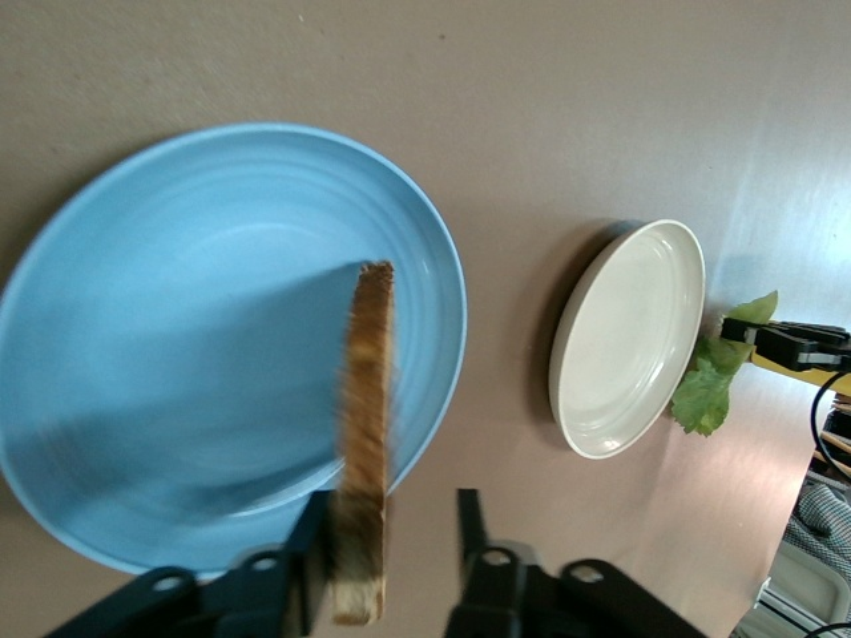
Tell me how the hand must move, in its own frame, to be at the tan bread slice near (363, 439).
A. left: 0.9 cm, then up: 3.0 cm, then back: 1.2 cm B. left: 0.9 cm, then down: 3.0 cm, then back: 1.2 cm
A
Which way, and how far, should the hand shift sideways to be centered on the blue plate near (174, 334)?
A. left: 9.3 cm B. right: 9.3 cm
A
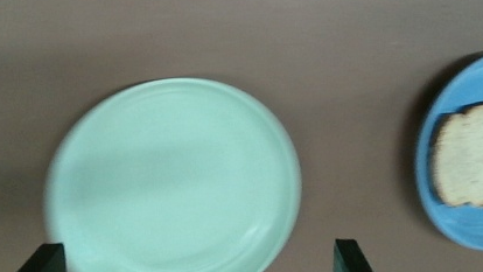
Which way, and how far, should the hand shift sideways to be centered on the mint-green plate near (172, 194)?
A. left: 4.0 cm B. right: 4.0 cm
A
